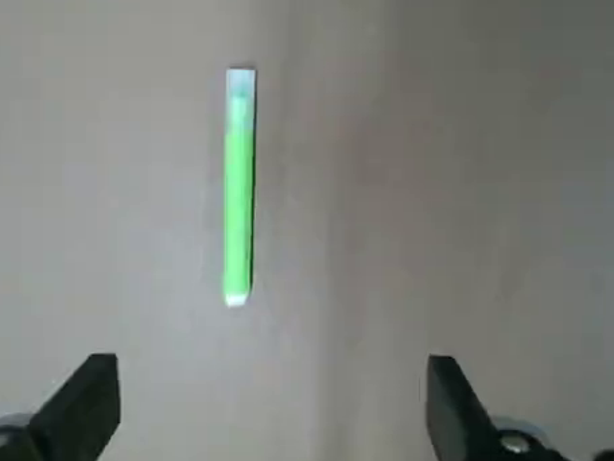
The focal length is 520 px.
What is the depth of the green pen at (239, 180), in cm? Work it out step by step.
Physical span ≈ 13.7 cm
Edge pixels: (237, 306), (241, 68)
Span in the image = √((241 - 237)² + (306 - 68)²) = 238 px
Depth = focal length × physical span / span in the image = 520 × 13.7 / 238 = 29.9 cm
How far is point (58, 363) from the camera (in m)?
0.322
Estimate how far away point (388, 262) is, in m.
0.301
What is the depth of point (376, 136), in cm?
28.8
